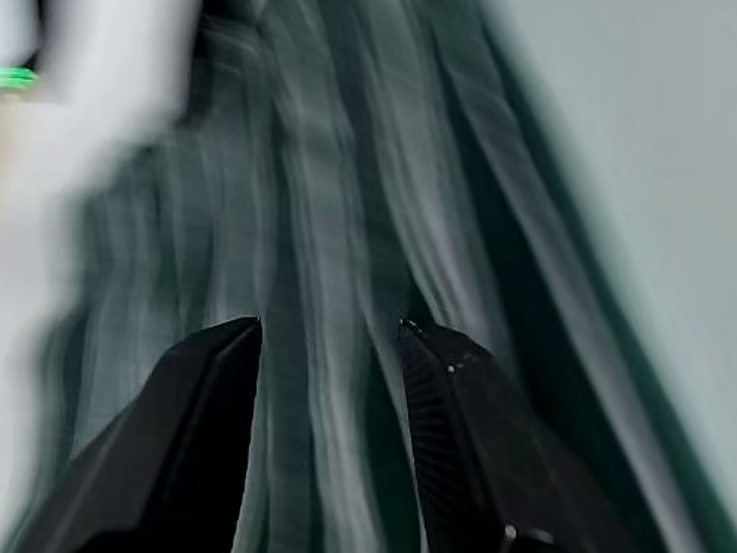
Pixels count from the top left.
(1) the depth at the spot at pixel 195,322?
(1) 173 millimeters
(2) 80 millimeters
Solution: 1
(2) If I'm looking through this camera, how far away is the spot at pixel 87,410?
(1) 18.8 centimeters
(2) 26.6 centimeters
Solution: 1
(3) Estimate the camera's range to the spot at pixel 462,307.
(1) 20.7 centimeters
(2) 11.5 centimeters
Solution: 2
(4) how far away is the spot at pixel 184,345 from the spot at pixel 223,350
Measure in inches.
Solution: 0.3 inches
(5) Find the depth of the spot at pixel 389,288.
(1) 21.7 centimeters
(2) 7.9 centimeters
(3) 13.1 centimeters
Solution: 3
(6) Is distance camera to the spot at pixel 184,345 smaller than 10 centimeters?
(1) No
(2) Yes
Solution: 2
